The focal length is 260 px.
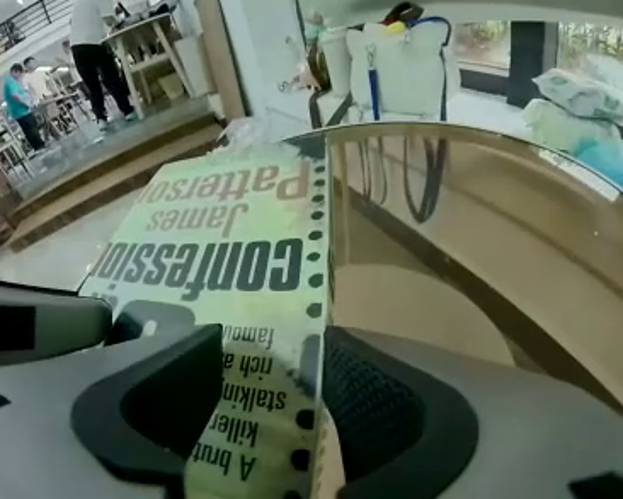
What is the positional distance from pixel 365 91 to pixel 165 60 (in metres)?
1.98

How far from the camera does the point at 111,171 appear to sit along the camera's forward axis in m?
1.46

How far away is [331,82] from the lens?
707 mm

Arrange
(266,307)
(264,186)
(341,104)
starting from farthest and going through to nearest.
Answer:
1. (341,104)
2. (264,186)
3. (266,307)

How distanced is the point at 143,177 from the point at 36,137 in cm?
328.2

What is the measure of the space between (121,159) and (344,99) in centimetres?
171.2

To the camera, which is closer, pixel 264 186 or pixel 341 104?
pixel 264 186

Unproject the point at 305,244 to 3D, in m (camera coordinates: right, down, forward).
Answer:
(-0.003, -0.002, 0.127)

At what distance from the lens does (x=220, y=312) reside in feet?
0.39

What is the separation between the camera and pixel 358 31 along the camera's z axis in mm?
424

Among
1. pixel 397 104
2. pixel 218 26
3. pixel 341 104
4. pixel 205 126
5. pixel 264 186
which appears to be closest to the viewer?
pixel 264 186

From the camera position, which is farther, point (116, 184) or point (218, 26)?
point (116, 184)

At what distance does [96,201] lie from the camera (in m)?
1.33

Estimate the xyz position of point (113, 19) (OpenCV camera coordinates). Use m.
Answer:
(-1.629, -1.885, 1.203)

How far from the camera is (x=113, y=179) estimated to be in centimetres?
138.3

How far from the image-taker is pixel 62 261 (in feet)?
3.49

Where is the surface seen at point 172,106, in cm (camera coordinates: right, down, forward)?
(-121.8, -124.7, 182.3)

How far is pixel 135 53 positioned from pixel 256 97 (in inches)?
77.83

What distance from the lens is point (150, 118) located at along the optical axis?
1.77m

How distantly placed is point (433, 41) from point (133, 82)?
2.19 m

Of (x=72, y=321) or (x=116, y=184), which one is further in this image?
(x=116, y=184)

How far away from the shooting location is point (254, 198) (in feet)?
0.47

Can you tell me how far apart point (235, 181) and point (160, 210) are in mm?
56
